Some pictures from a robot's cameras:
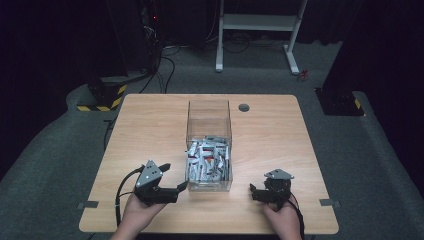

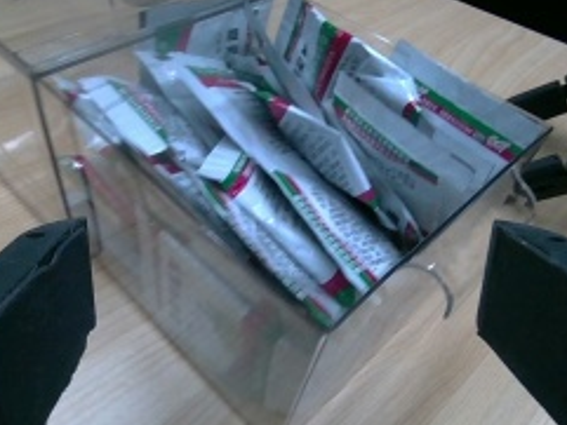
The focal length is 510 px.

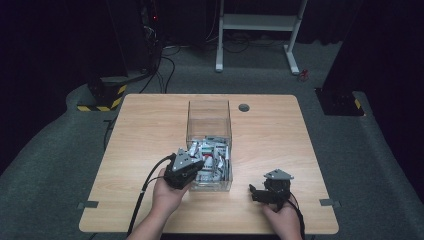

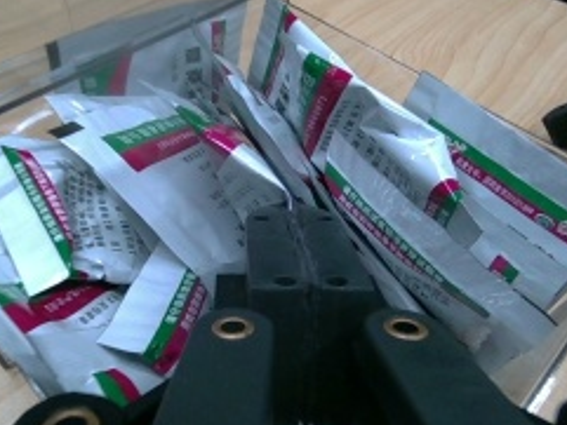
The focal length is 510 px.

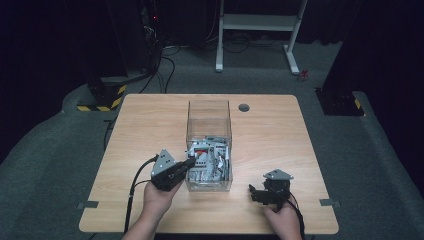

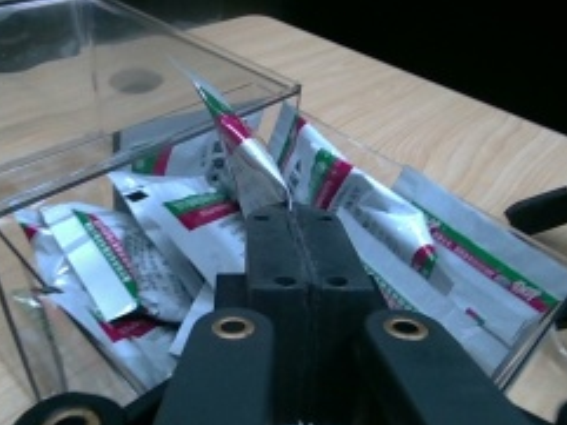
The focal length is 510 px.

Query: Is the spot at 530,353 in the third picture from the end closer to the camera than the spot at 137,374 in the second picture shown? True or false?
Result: True
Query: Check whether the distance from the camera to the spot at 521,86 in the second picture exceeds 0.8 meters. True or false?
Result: False
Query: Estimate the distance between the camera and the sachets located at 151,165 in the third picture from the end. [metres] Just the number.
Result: 0.135
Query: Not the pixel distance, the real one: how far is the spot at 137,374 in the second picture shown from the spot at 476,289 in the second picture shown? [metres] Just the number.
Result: 0.178
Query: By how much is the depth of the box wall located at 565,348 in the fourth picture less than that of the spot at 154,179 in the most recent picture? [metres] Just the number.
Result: 0.104
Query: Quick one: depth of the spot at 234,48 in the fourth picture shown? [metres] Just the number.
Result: 0.198
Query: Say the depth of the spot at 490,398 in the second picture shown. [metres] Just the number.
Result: 0.234
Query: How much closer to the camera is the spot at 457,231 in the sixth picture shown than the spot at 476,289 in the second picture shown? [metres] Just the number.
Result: 0.084
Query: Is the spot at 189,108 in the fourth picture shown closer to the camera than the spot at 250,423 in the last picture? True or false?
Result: False
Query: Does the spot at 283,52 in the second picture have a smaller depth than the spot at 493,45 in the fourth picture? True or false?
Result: True
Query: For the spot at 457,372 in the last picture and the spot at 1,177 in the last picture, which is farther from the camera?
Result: spot at 1,177 in the last picture
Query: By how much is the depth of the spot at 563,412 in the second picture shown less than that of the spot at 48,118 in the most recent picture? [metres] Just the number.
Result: 0.269
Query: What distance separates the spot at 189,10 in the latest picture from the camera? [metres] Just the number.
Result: 2.257
